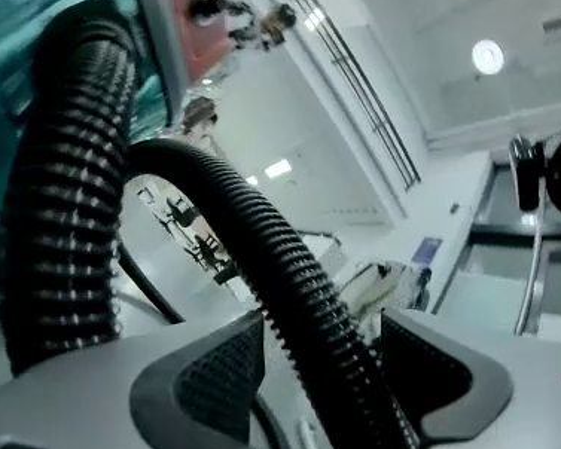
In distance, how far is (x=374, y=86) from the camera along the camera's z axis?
322.7cm

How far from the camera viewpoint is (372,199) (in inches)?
125.62

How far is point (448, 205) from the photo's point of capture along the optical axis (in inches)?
107.20

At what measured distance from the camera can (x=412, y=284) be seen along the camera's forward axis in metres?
2.005

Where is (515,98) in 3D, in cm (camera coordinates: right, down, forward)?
(408.5, -220.5, 224.9)

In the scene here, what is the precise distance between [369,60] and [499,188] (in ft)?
10.785

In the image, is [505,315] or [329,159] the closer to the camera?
[505,315]

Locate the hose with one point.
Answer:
(298, 304)

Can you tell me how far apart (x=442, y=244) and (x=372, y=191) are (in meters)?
1.246

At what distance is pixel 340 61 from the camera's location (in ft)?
9.561

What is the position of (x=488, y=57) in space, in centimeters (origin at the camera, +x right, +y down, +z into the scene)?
(325.9, -271.5, 204.7)

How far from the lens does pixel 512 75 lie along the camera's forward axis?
206.9cm

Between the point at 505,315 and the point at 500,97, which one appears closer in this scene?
the point at 505,315

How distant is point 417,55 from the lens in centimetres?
330.1

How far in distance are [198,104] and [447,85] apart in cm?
460.6

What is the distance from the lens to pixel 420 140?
12.503ft

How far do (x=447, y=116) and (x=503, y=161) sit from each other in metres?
1.600

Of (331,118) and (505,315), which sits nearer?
(505,315)
